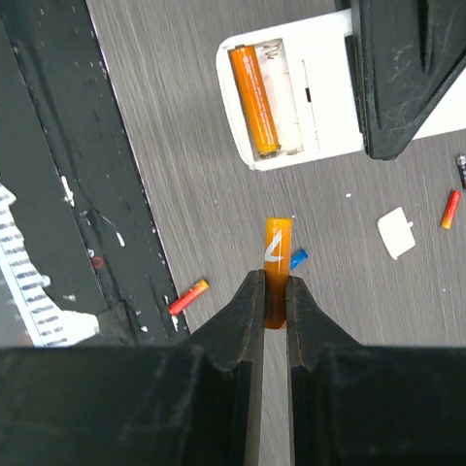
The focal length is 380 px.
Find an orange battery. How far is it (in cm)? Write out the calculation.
Pixel: (244, 58)
Edge pixels: (240, 46), (268, 153)
Span in pixels = sqrt((268 - 240)^2 + (153 - 46)^2) = 111 px
Physical span: about 4.2 cm
Depth = focal length * physical span / span in pixels = 380 * 4.2 / 111 = 14.4 cm
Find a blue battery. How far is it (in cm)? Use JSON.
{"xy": [299, 256], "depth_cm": 37.8}
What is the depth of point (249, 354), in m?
0.08
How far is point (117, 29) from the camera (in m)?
0.30
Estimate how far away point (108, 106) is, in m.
0.31
